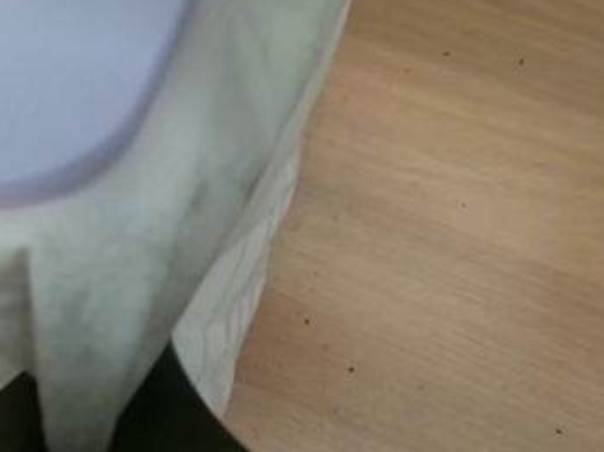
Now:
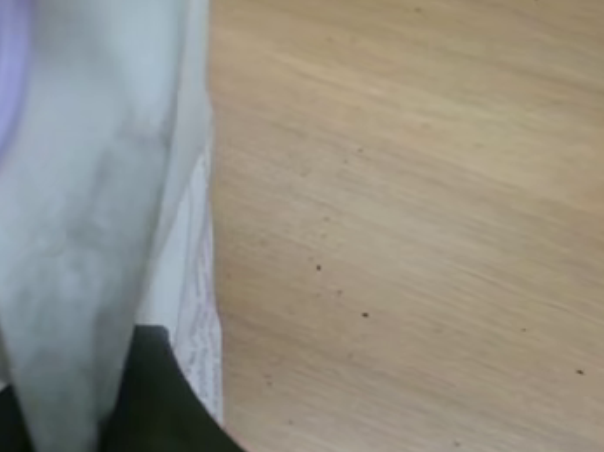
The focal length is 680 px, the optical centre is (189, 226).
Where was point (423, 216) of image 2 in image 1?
[409, 273]
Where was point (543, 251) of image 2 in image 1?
[525, 310]
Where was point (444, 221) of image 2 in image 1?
[430, 279]
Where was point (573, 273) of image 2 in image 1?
[553, 333]
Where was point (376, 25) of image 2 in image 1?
[367, 84]
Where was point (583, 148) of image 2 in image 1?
[564, 210]
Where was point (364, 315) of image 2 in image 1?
[350, 370]
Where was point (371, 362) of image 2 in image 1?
[356, 417]
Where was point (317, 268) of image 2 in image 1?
[305, 322]
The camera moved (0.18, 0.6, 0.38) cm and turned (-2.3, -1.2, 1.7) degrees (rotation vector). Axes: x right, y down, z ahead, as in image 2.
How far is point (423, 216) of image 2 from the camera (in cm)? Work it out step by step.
In image 1: (409, 273)
Lens distortion: small
Without the rotation = (409, 273) rotated by (2.3, 1.2, -1.7) degrees = (425, 239)
Parallax in y = 239 - 216 = 23 px
Pixels from centre = 239 - 226 = 13 px
Depth = (focal length × move down - pixels from centre × move ahead) / parallax = (680 × 0.6 - 13 × 0.38) / 23 = (408 - 4.94) / 23 = 403.06 / 23 = 17.5 cm
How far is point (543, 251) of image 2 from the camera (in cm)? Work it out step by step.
In image 1: (525, 310)
Lens distortion: small
Without the rotation = (525, 310) rotated by (2.3, 1.2, -1.7) degrees = (544, 273)
Parallax in y = 273 - 251 = 22 px
Pixels from centre = 273 - 226 = 47 px
Depth = (focal length × move down - pixels from centre × move ahead) / parallax = (680 × 0.6 - 47 × 0.38) / 22 = (408 - 17.86) / 22 = 390.14 / 22 = 17.7 cm
